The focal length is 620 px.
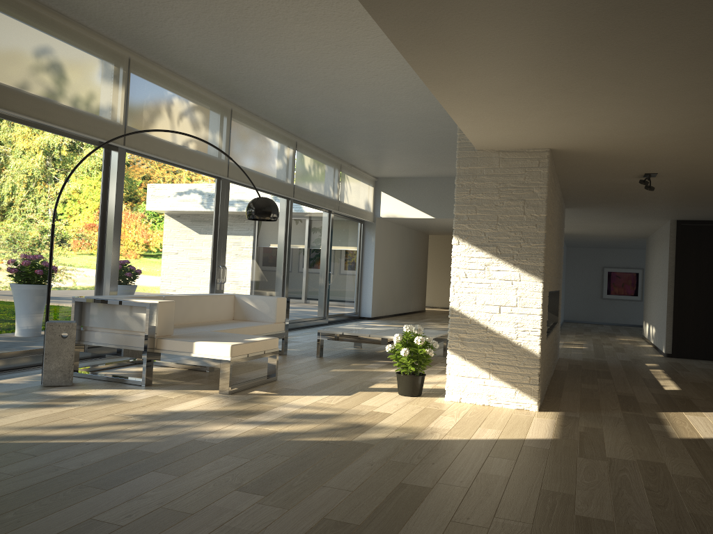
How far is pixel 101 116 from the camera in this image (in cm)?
579

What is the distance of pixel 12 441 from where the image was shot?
3.15 meters

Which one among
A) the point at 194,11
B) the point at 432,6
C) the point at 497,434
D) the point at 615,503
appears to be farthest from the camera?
the point at 194,11

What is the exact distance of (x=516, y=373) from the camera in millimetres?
4612

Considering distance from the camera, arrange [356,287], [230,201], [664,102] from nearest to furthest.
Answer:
1. [664,102]
2. [230,201]
3. [356,287]

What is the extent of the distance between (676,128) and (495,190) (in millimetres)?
1301

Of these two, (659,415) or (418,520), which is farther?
(659,415)

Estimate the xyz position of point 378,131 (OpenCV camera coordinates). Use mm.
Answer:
(319, -1863, 8975)

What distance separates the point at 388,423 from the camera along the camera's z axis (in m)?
3.94

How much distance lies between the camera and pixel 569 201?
739 cm

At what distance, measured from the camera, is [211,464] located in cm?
293

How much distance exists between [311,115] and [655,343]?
6.57m

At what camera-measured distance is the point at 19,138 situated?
16.9 ft

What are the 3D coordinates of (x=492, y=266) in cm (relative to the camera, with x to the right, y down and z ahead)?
(104, 6, 471)

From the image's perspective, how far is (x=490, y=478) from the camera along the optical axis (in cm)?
295

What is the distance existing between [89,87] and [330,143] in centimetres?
482

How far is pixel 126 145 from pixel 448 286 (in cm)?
1493

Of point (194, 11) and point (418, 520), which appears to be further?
point (194, 11)

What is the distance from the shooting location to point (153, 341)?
4809 millimetres

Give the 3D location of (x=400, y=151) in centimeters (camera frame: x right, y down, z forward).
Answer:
(74, -180, 1038)

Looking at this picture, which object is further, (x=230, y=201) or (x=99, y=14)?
(x=230, y=201)

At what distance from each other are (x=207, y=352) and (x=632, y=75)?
3.38m

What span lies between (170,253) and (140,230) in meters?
0.56
